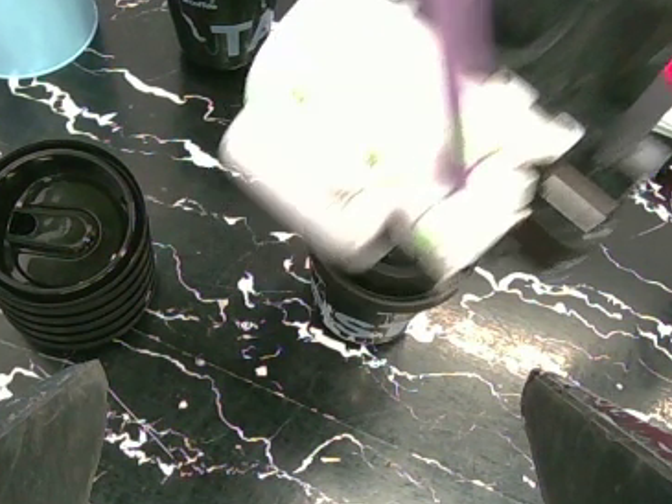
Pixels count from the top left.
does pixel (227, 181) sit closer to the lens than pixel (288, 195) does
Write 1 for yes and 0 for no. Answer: 0
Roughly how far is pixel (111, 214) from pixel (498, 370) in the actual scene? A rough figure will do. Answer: I get 24 cm.
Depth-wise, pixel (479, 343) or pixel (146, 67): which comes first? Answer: Should be pixel (479, 343).
